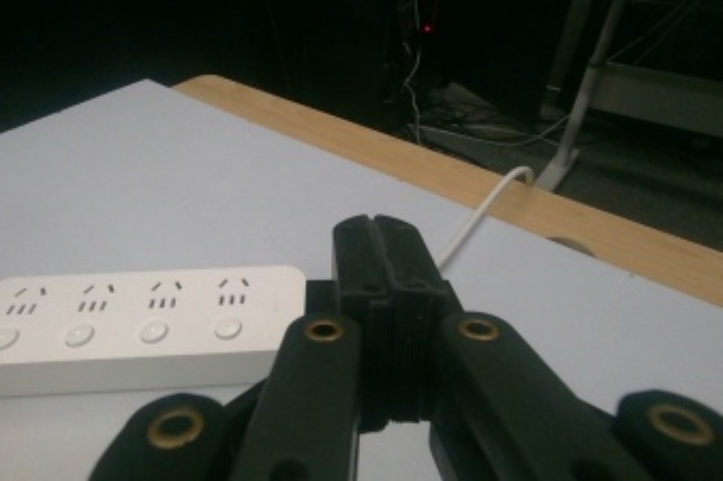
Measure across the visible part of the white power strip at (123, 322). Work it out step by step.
Real size: about 7.2 cm
Edges: (121, 275), (127, 388)
Size in the image = sqrt((127 - 121)^2 + (388 - 275)^2) = 113 px
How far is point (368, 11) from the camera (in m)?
1.62
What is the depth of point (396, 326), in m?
0.07
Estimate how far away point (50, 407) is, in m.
0.27
